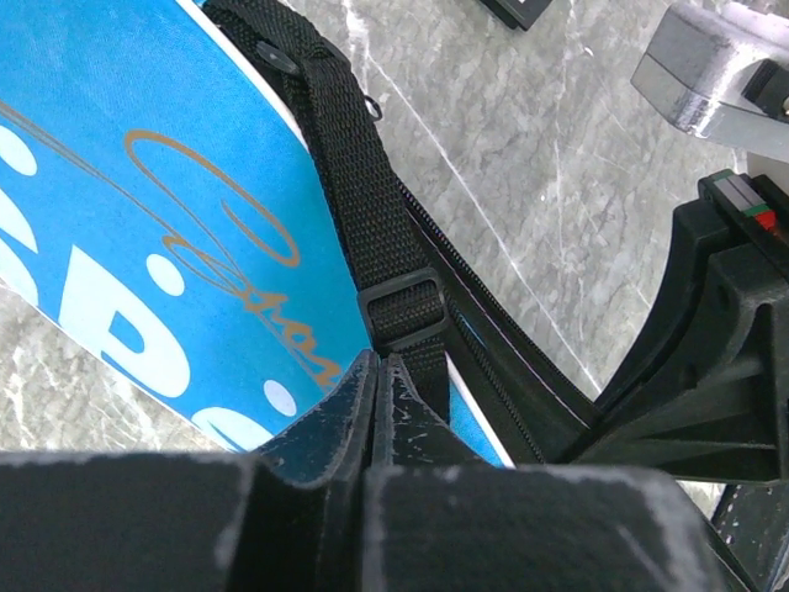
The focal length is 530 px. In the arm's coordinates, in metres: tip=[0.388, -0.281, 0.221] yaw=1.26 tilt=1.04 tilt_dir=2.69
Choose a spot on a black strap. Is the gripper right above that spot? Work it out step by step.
Black strap: at (273, 33)
Where the gripper would land: (321, 368)
Gap right in the image ~ -0.034 m
Gap up in the image ~ 0.078 m
Image right, in the arm's axes = (cos(yaw), sin(yaw)) = (cos(1.26), sin(1.26)) = (0.306, 0.952)
Image up, in the arm's axes = (-sin(yaw), cos(yaw)) = (-0.952, 0.306)
Move = gap right * image right + gap up * image up = -0.034 * (0.306, 0.952) + 0.078 * (-0.952, 0.306) = (-0.085, -0.009) m
Goal = tip + move = (0.388, -0.281) + (-0.085, -0.009) = (0.303, -0.290) m
Length of the move = sqrt((-0.085)**2 + (-0.009)**2) = 0.085 m
Lined up (within 0.02 m)? 0.085 >= 0.02, so no
